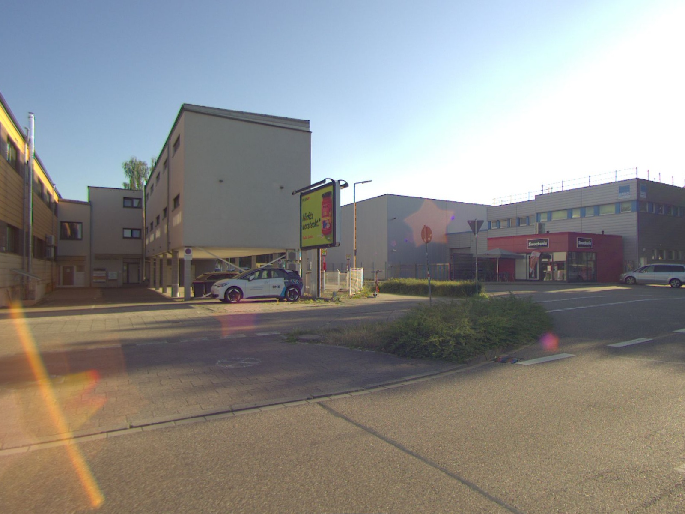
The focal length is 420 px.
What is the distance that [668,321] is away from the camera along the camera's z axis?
10.7 metres

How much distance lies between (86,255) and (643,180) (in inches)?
2036

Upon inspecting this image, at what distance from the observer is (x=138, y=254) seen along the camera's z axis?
43.5 metres

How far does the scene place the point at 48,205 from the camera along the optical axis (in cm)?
3498

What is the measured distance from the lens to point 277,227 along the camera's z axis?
24.3 metres

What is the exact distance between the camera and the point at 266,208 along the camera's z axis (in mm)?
24053

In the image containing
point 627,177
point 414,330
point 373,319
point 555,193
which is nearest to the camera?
point 414,330

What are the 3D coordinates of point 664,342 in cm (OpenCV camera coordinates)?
(642, 165, 820)

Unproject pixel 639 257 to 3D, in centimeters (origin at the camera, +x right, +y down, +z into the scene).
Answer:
(2618, 2, 3632)

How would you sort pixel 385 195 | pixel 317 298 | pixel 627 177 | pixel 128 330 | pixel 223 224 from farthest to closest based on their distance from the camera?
pixel 385 195 → pixel 627 177 → pixel 223 224 → pixel 317 298 → pixel 128 330

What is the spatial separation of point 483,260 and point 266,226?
22597 millimetres

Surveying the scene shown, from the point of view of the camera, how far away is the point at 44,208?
33.1 meters

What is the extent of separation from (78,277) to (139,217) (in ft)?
25.4

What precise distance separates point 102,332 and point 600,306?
1508 cm

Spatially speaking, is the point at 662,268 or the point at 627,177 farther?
the point at 627,177

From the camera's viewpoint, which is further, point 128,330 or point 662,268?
point 662,268

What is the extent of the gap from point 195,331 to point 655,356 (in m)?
8.77

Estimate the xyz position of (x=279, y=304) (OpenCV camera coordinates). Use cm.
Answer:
(-214, 155, 1441)

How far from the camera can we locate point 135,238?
43410 millimetres

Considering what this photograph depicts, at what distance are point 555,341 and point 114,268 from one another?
142ft

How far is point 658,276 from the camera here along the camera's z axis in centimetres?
3124

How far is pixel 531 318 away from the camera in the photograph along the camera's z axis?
10.4 m

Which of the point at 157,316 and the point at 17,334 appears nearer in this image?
the point at 17,334
